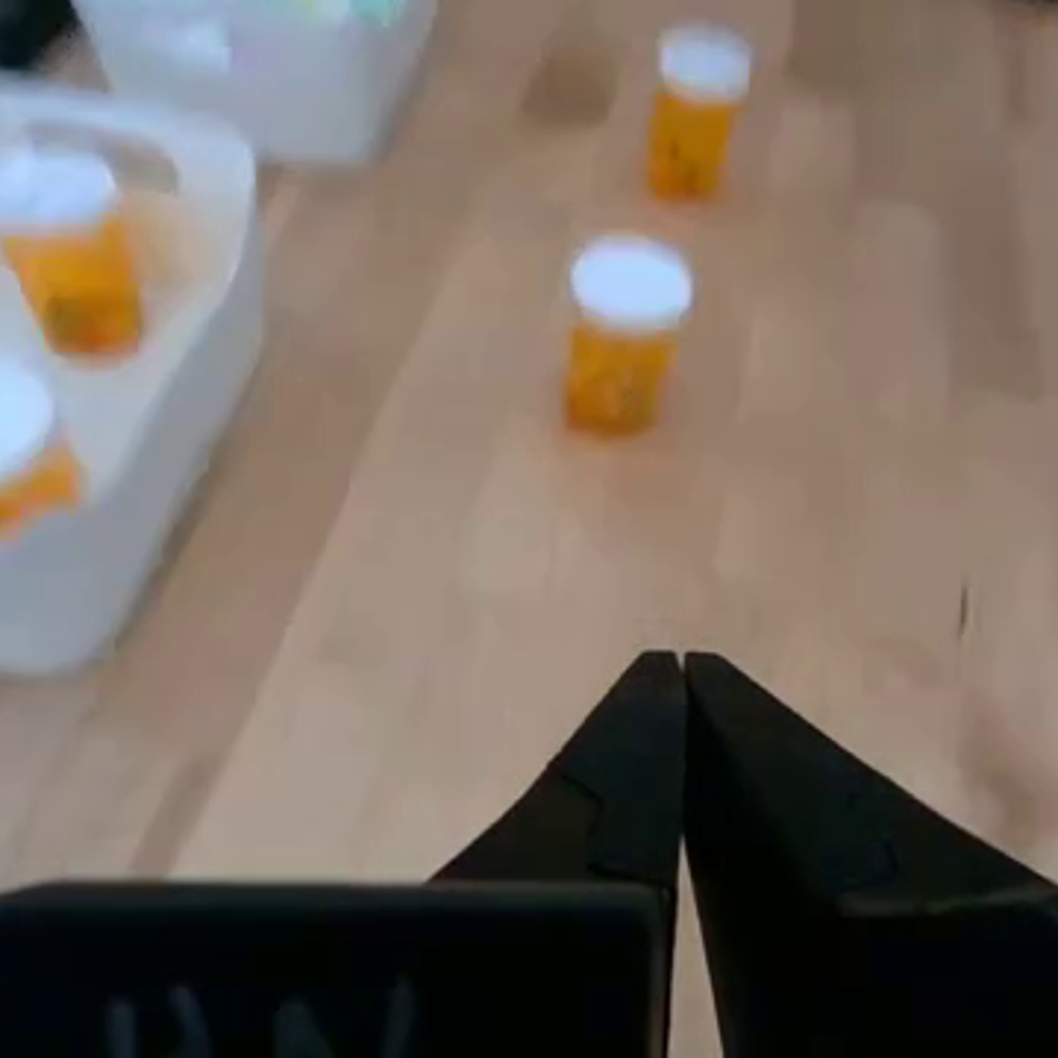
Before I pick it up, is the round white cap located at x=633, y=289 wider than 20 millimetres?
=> Yes.
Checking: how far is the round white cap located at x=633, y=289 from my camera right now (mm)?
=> 348
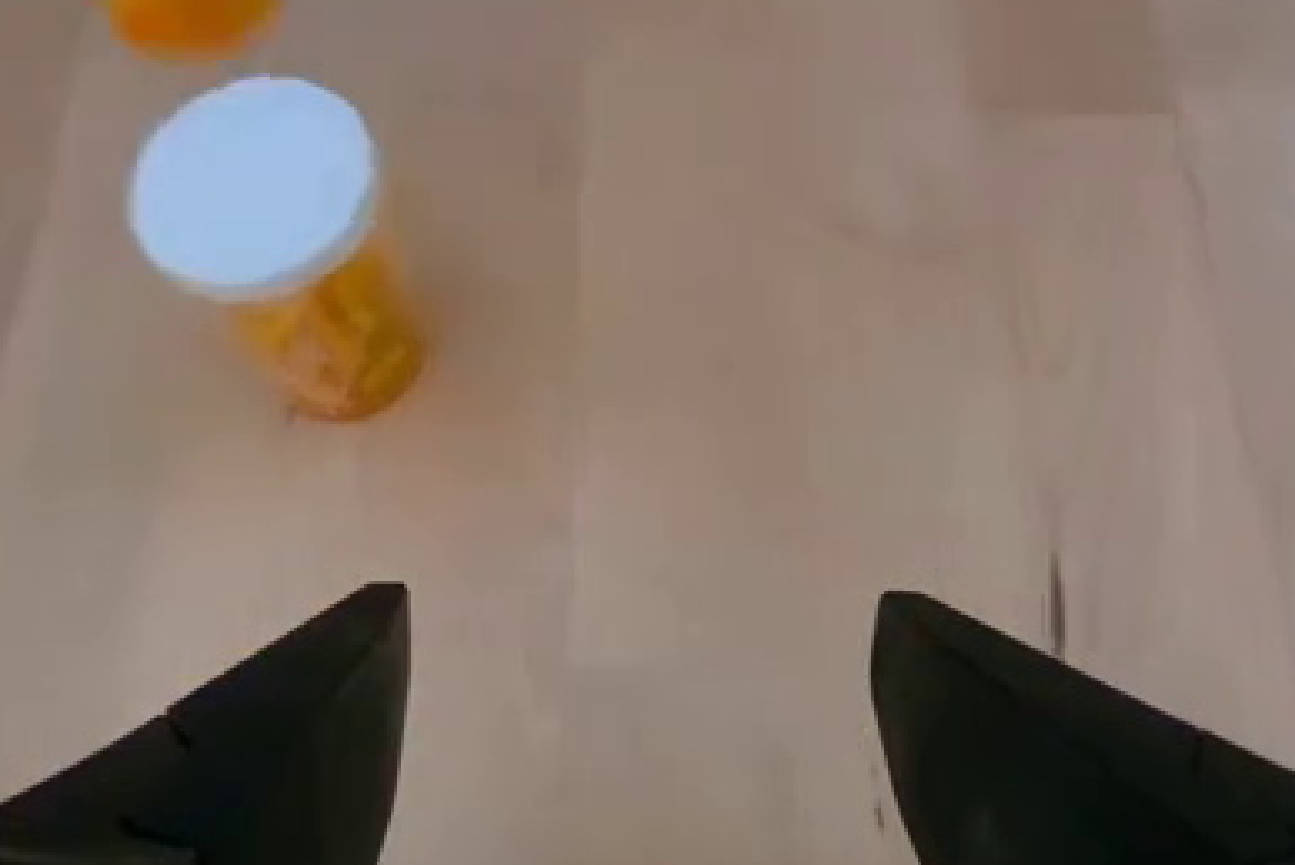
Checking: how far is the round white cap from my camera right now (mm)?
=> 193
